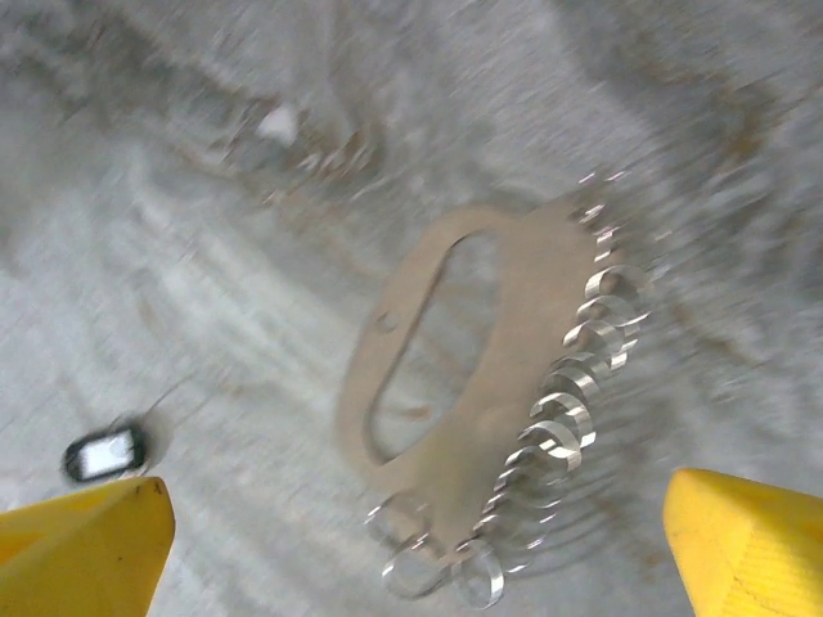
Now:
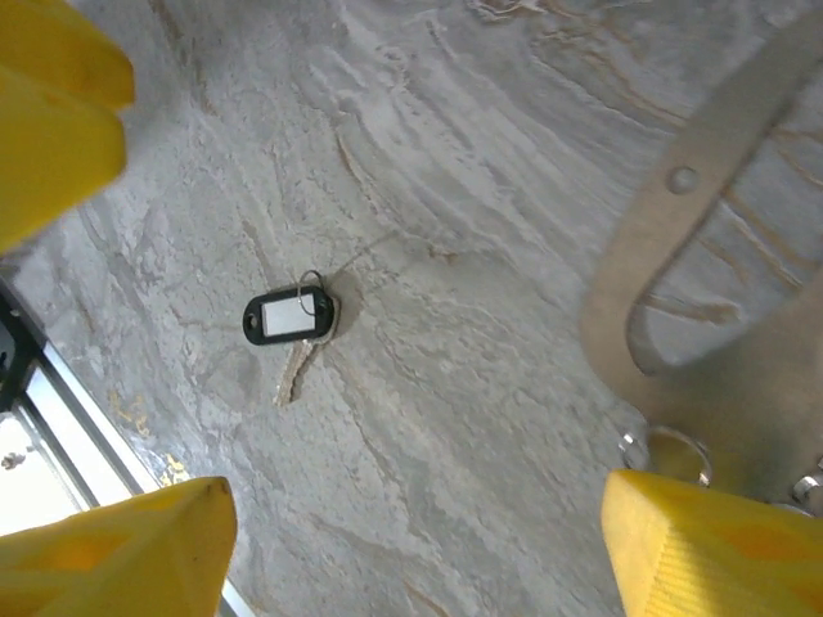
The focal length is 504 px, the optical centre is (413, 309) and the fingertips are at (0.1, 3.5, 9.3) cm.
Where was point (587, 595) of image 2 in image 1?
out of view
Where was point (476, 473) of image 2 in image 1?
[275, 564]
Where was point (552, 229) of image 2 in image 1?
[309, 362]
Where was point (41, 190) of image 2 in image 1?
out of view
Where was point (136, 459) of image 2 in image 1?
out of view
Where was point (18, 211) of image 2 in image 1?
out of view
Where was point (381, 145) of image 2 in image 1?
[175, 304]
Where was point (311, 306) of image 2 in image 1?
[127, 442]
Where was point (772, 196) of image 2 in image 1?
[442, 329]
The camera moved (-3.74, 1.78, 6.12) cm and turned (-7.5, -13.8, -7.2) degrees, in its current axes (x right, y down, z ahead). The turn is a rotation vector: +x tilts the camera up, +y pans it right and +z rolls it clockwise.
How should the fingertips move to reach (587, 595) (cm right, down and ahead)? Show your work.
Match in image 1: out of view, so can't triangulate
Estimated depth ~ 15.1 cm
Right of the camera ~ 5.3 cm
Down from the camera ~ 8.7 cm
Offset = (right, down, depth) - fingertips = (5.3, 8.7, 15.1) - (0.1, 3.5, 9.3) = (5.2, 5.2, 5.8) cm
If I closed now, would that point be between the fingertips? no
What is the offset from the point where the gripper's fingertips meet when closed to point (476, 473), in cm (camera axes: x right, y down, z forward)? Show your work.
Match in image 1: (275, 564)
Lens distortion: small
Corrected for the turn = (275, 564) rotated by (7.5, 13.8, 7.2) degrees = (379, 468)
Parallax in x = 379 - 476 = -97 px
Pixels from centre = 379 - 413 = -34 px
Depth = (focal length * move right - pixels from centre * move ahead) / parallax = (504 * (-3.74) - (-34) * 6.12) / (-97) = (-1884.96 - (-208.08)) / (-97) = -1676.88 / (-97) = 17.3 cm
Right of the camera = (x - centre x) * depth / focal length = (476 - 413) * 17.3 / 504 = 2.2 cm
Down from the camera = (y - centre y) * depth / focal length = (473 - 309) * 17.3 / 504 = 5.6 cm
Offset = (right, down, depth) - fingertips = (2.2, 5.6, 17.3) - (0.1, 3.5, 9.3) = (2.1, 2.1, 8.0) cm
If I closed now, would that point be between the fingertips? no
